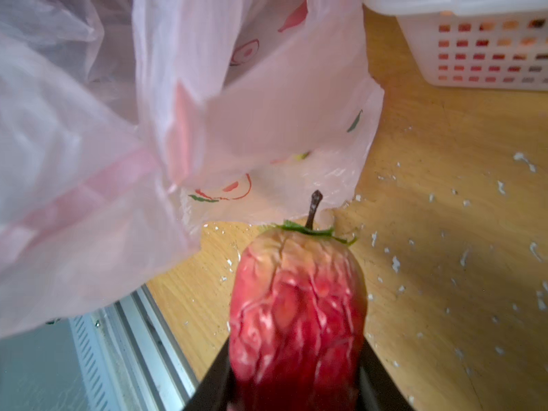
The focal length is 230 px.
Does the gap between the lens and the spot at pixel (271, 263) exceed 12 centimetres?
No.
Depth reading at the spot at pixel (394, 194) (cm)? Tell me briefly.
Approximately 18.9 centimetres.
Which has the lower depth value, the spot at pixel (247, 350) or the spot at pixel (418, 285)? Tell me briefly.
That's the spot at pixel (247, 350).
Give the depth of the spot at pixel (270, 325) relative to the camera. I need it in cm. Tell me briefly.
Around 6.2 centimetres.
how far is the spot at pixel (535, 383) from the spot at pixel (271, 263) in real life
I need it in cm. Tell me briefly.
Around 17.9 centimetres, point to point.
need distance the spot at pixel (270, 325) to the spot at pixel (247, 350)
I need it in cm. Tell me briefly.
It comes to 0.8 centimetres.
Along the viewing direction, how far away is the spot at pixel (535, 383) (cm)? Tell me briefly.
12.0 centimetres, roughly.
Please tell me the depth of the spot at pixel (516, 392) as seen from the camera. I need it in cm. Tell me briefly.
I'd estimate 12.4 centimetres.
